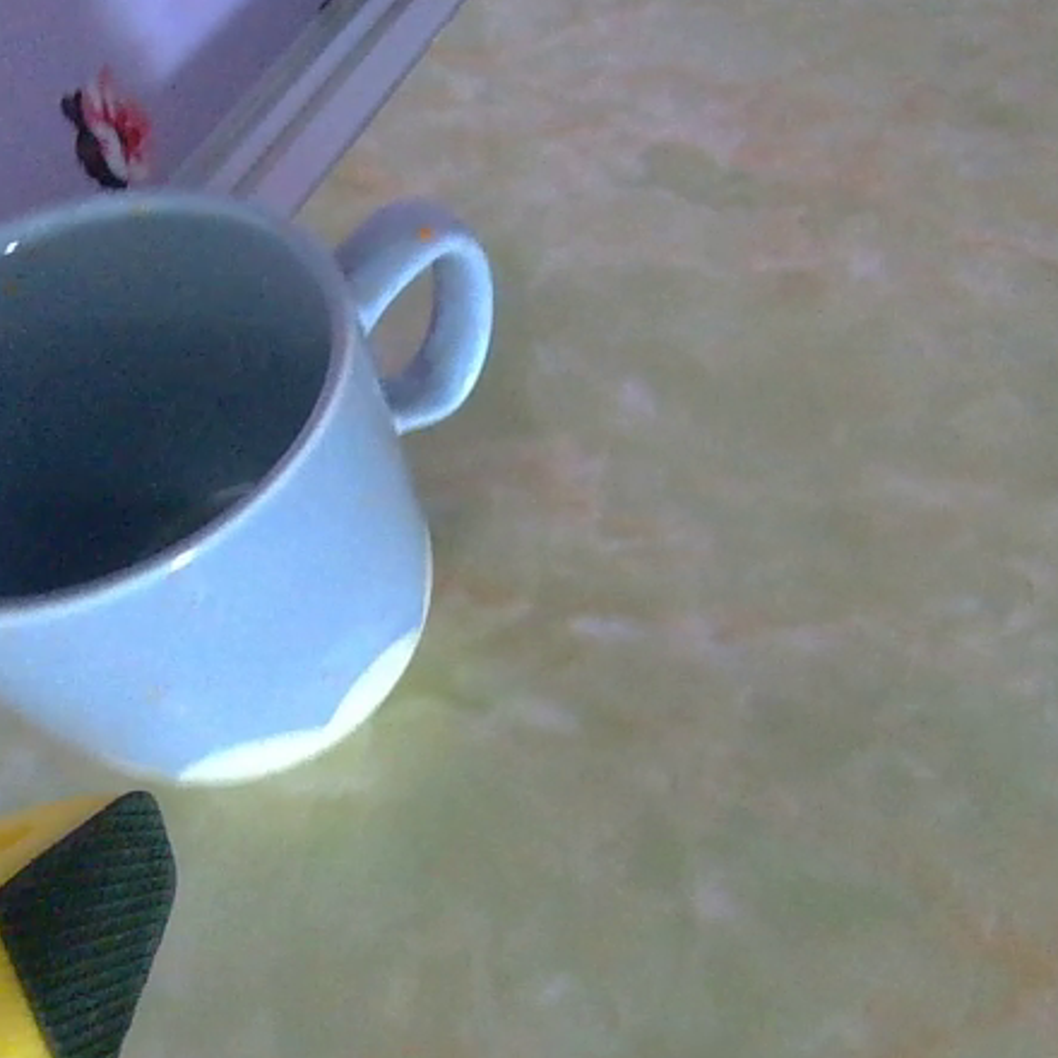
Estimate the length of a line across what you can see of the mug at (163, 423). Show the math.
True span ≈ 11.2 cm
Opposite edges: (147, 776), (174, 192)
Span in the image = √((174 − 147)² + (776 − 192)²) = 585 px
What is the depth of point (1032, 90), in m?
0.339
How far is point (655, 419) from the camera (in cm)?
26.1
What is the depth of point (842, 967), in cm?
18.4
